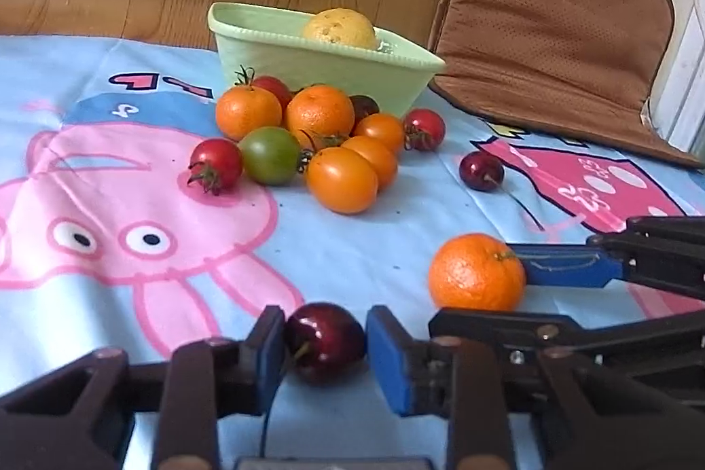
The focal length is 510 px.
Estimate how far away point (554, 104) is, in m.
0.564
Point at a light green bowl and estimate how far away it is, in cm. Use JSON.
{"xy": [258, 39], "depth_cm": 30.2}
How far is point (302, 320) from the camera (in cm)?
14.8
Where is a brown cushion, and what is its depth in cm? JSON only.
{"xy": [552, 35], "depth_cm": 55.7}
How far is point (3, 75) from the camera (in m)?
0.305
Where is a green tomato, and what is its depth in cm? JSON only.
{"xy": [269, 149], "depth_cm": 24.2}
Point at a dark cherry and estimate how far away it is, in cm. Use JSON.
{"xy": [326, 339], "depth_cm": 14.5}
